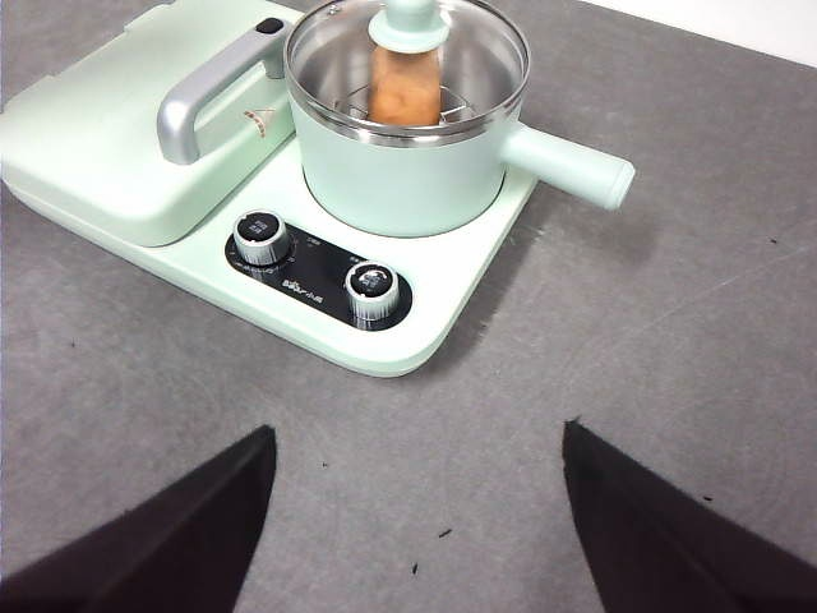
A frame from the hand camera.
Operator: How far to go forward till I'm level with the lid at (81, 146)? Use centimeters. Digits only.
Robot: 29.8
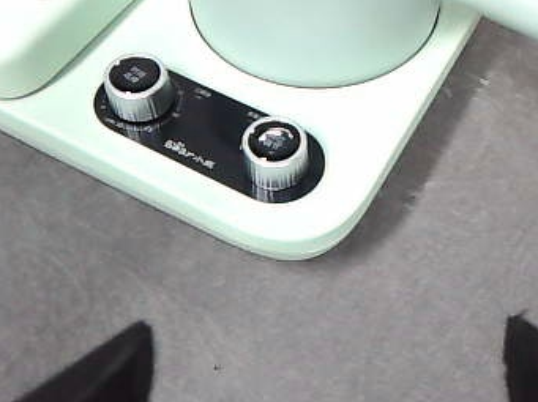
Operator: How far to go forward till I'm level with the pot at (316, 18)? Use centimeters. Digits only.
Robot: 25.5
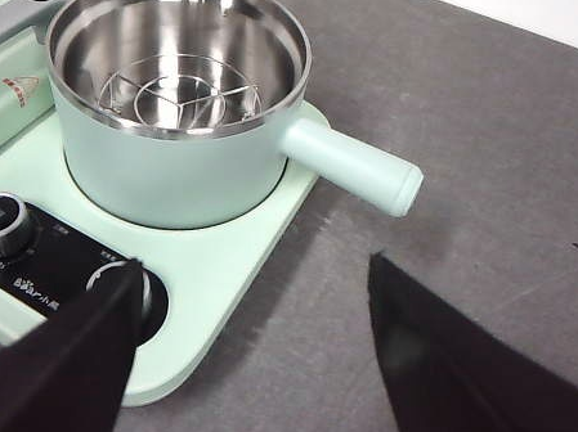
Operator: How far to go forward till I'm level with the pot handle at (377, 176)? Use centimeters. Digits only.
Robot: 18.7
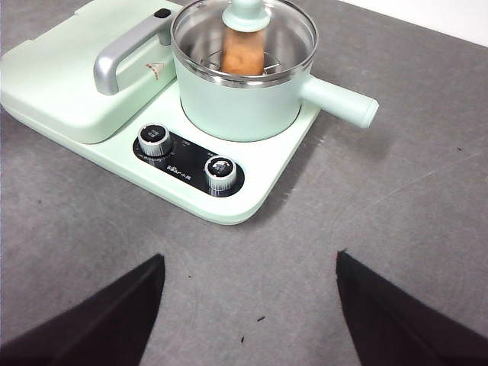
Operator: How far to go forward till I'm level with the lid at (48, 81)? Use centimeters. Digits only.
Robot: 29.8
